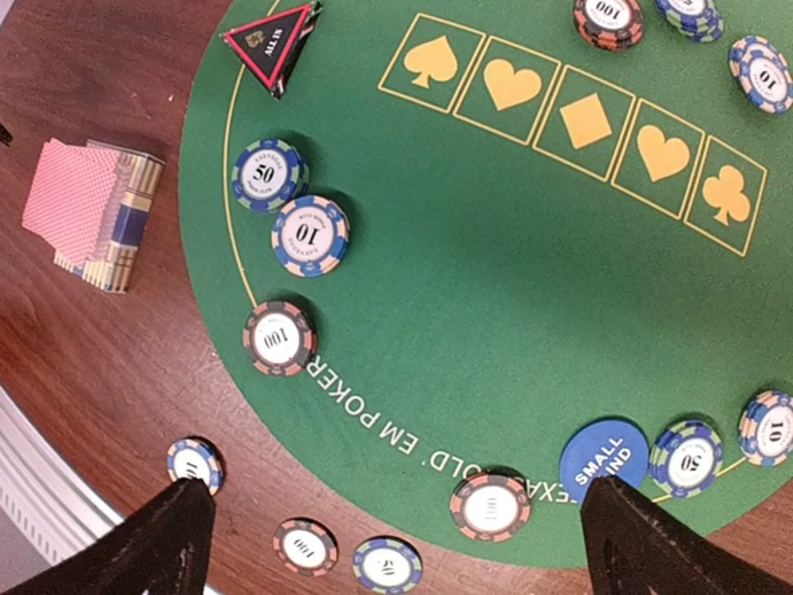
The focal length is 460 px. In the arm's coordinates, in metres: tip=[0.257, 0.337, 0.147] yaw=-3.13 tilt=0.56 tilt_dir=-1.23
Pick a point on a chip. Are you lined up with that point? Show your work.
Chip: pixel (306, 544)
Where the gripper would land: (450, 406)
Offset right in the image ≈ -0.084 m
Offset up in the image ≈ -0.089 m
Image right, in the arm's axes = (cos(yaw), sin(yaw)) = (cos(-3.13), sin(-3.13)) = (-1.000, -0.012)
Image up, in the arm's axes = (-sin(yaw), cos(yaw)) = (0.012, -1.000)
Move = offset right × image right + offset up × image up = -0.084 × (-1.000, -0.012) + (-0.089) × (0.012, -1.000) = (0.083, 0.090) m
Goal = tip + move = (0.257, 0.337) + (0.083, 0.090) = (0.340, 0.427) m
Distance to move = √(0.083² + 0.090²) = 0.122 m
Lined up (within 0.02 m)? 0.122 ≥ 0.02, so no
